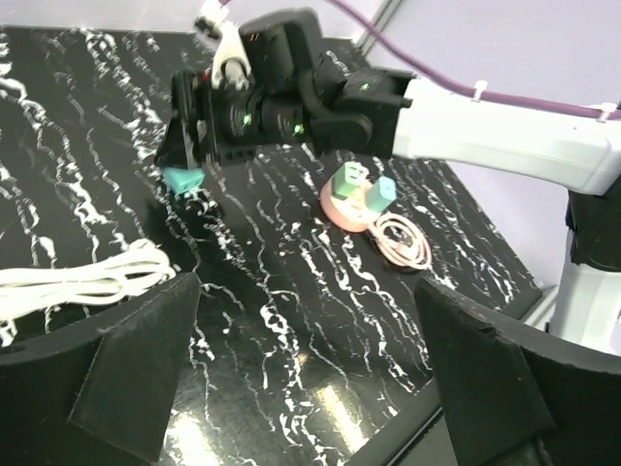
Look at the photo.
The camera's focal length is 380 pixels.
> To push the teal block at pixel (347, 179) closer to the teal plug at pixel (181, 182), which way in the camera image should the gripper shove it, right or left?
left
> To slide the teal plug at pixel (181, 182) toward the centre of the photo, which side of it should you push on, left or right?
left
